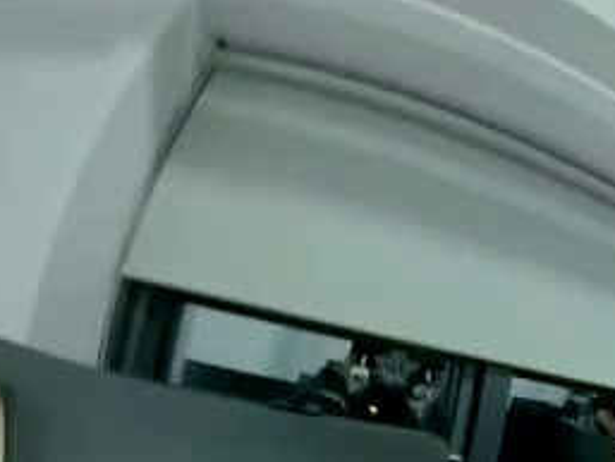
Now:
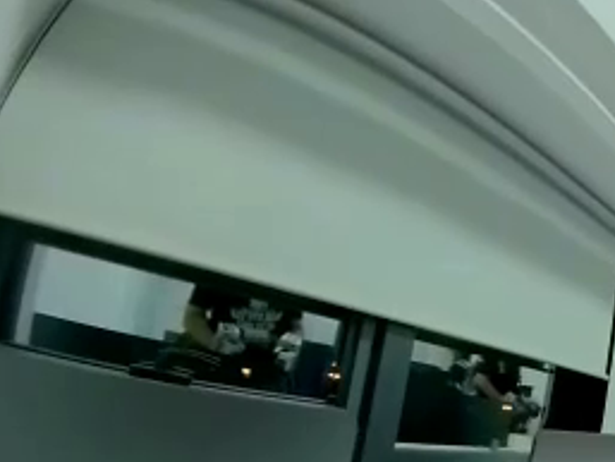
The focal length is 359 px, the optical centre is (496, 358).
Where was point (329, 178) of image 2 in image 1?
[428, 241]
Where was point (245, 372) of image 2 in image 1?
[372, 410]
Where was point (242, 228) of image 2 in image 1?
[360, 290]
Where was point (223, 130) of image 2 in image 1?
[337, 210]
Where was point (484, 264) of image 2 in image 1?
[576, 304]
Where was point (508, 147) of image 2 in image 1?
[590, 190]
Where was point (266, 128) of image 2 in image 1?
[372, 204]
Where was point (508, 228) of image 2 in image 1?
[597, 267]
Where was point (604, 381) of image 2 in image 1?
out of view
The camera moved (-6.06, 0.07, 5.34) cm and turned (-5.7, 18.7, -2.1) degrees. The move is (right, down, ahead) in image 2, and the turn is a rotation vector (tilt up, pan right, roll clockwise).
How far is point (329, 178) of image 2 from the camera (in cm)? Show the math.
Match in image 1: (428, 241)
Lens distortion: too large to triangulate
Estimated depth ≈ 63.6 cm
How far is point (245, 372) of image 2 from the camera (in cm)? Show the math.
Match in image 1: (372, 410)
Lens distortion: too large to triangulate
Estimated depth ≈ 66.7 cm
